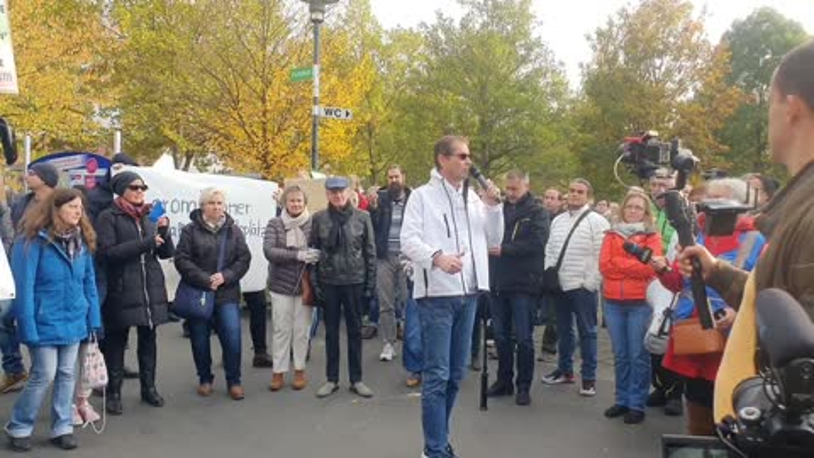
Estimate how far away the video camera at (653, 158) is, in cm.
334.6
